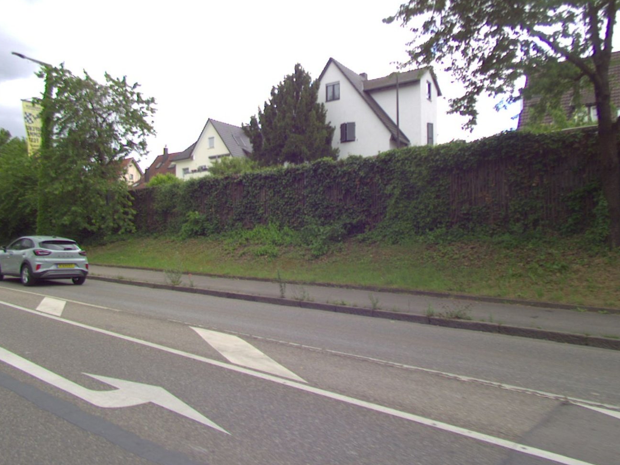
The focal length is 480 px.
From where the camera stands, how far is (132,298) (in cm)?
1226

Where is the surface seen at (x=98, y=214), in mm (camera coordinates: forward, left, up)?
(26898, 12097, 1026)

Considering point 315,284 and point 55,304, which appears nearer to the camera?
point 55,304

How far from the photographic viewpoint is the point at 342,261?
52.3ft

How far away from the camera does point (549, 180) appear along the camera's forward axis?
13861mm

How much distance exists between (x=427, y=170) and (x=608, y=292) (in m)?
6.85

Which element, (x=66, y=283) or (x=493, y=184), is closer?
(x=66, y=283)

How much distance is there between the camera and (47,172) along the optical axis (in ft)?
78.4

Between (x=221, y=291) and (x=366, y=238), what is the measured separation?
231 inches

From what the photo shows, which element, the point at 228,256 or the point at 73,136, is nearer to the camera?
the point at 228,256

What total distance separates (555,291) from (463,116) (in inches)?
178

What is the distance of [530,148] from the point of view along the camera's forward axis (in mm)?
13956

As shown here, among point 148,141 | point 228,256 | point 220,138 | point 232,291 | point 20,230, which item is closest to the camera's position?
point 232,291

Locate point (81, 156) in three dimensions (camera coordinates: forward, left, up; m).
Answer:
(24.83, 12.13, 3.89)

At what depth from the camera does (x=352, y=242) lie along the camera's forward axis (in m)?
17.2

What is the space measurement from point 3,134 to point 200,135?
3153 cm

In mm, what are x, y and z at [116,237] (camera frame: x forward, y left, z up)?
(28132, 11591, -260)

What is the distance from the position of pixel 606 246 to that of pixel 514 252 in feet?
7.03

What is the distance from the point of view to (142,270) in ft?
64.2

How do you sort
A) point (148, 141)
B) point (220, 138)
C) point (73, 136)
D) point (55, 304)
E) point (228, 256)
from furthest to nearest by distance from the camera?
1. point (220, 138)
2. point (148, 141)
3. point (73, 136)
4. point (228, 256)
5. point (55, 304)

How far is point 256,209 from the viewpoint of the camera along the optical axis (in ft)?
69.6

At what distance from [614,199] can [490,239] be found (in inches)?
131

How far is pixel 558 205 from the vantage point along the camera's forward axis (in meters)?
13.7
